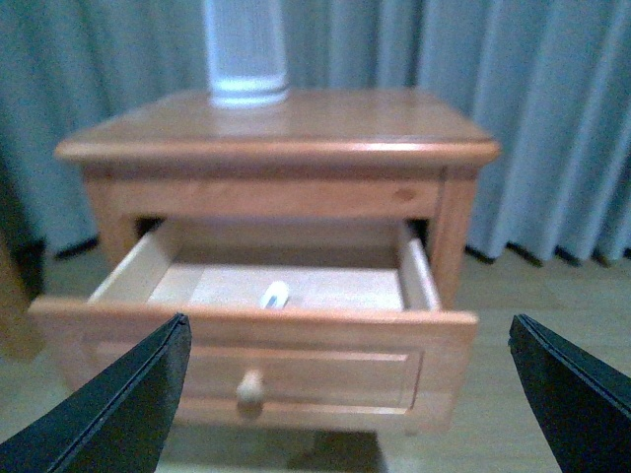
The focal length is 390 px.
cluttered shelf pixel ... no cluttered shelf in this image
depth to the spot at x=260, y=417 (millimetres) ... 359
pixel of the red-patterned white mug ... no red-patterned white mug in this image
